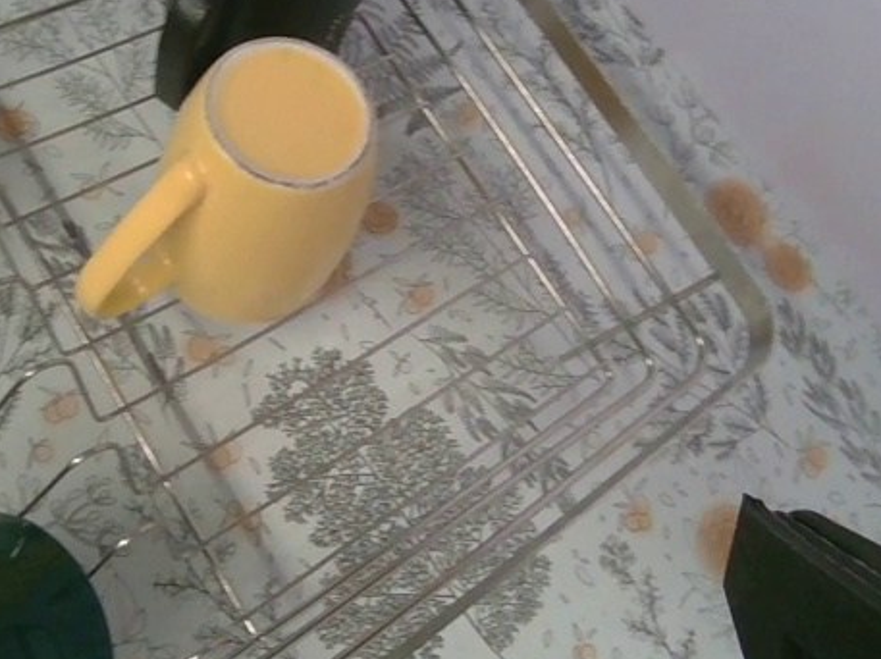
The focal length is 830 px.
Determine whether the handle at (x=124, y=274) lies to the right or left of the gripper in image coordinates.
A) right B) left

B

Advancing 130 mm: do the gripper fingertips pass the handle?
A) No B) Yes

A

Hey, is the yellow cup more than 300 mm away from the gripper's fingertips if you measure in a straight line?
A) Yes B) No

B

